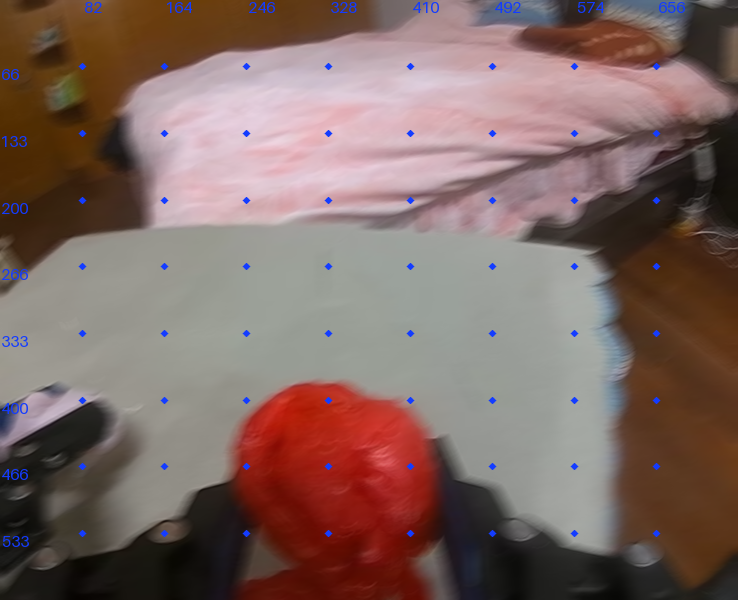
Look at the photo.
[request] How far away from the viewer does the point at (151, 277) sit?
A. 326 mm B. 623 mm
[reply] A. 326 mm
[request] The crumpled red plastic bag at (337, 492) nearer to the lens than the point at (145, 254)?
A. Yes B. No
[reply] A. Yes
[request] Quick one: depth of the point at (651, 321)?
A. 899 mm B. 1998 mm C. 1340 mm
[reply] A. 899 mm
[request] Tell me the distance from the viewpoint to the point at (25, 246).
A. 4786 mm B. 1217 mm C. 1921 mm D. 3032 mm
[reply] C. 1921 mm
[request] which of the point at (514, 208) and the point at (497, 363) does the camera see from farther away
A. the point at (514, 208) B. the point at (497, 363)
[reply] A. the point at (514, 208)
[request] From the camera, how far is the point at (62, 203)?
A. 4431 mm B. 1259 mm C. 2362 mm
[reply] C. 2362 mm
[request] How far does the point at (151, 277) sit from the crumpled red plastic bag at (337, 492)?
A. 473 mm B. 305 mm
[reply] B. 305 mm
